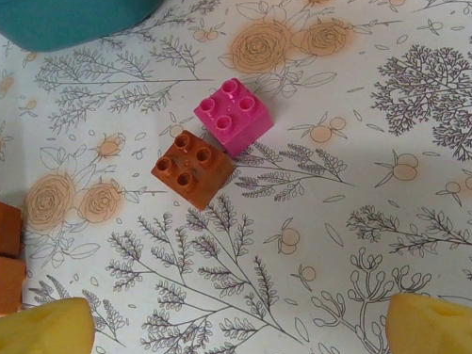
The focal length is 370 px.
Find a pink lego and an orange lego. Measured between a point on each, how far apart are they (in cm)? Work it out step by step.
Pink lego: at (234, 114), depth: about 20.3 cm
Orange lego: at (193, 168), depth: about 19.7 cm
Gap across the image: about 3.7 cm
Depth gap = 20.3 - 19.7 = 0.6 cm
Straight-line distance = sqrt(gap across the image^2 + depth gap^2) = sqrt(3.7^2 + 0.6^2) = 3.7 cm
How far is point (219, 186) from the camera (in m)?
0.21
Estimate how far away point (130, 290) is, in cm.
20.1
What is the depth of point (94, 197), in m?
0.23
